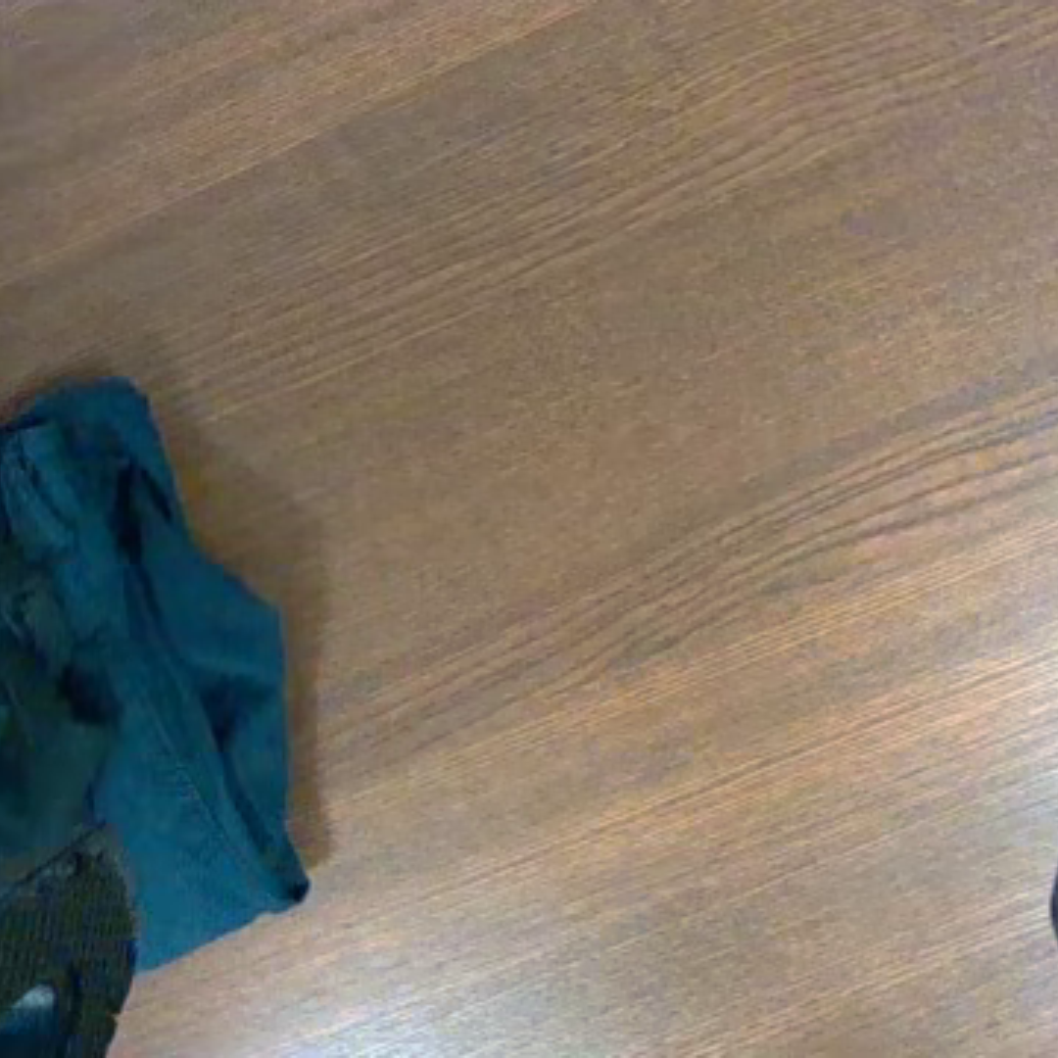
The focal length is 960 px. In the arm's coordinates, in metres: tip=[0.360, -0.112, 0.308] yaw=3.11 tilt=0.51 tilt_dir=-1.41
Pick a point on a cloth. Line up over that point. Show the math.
Cloth: at (54, 662)
Where the gripper would land: (677, 643)
Offset right in the image: about -0.251 m
Offset up in the image: about -0.009 m
Image right, in the arm's axes = (cos(yaw), sin(yaw)) = (cos(3.11), sin(3.11)) = (-1.000, 0.032)
Image up, in the arm's axes = (-sin(yaw), cos(yaw)) = (-0.032, -1.000)
Move = offset right * image right + offset up * image up = -0.251 * (-1.000, 0.032) + (-0.009) * (-0.032, -1.000) = (0.251, 0.001) m
New position = tip + move = (0.360, -0.112) + (0.251, 0.001) = (0.611, -0.111) m
Distance to move = sqrt(0.251^2 + 0.001^2) = 0.251 m
Already lined up (within 0.02 m)? 0.251 >= 0.02, so no
